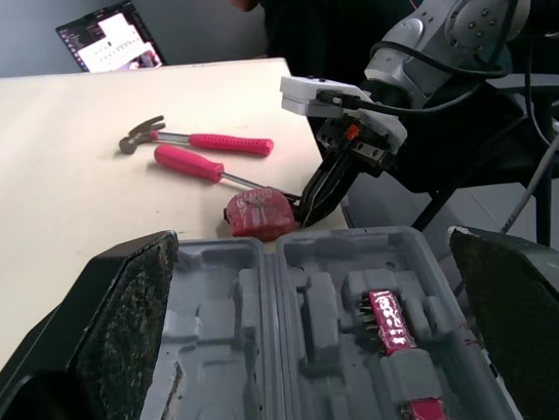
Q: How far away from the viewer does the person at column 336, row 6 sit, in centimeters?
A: 73.7 cm
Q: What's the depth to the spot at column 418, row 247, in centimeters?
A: 29.1 cm
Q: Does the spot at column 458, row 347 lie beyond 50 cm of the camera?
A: No
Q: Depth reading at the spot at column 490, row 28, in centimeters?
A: 29.0 cm
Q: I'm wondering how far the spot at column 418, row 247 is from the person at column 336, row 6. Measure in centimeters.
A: 60.3 cm
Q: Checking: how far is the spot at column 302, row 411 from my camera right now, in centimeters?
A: 22.9 cm
